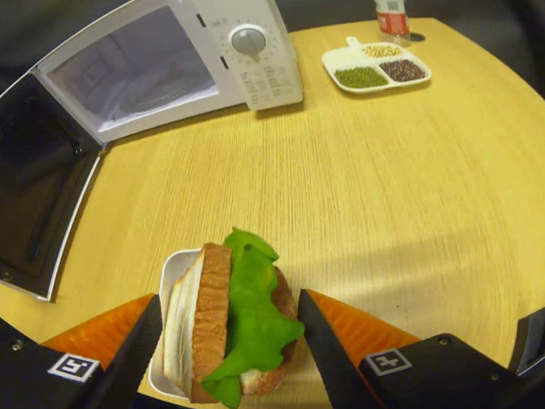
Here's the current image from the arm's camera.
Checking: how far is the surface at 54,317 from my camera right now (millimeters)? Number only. 260
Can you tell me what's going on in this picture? A gripper with orange pads is positioned around a sandwich with green lettuce on a table, with an open white microwave and a divided dish of beans or grains farther back.
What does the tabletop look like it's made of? Light-coloured wood or wood laminate.
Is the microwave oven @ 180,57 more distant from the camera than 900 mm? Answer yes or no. no
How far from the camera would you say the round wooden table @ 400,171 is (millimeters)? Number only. 272
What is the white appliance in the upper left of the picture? It is a microwave oven with its door open.
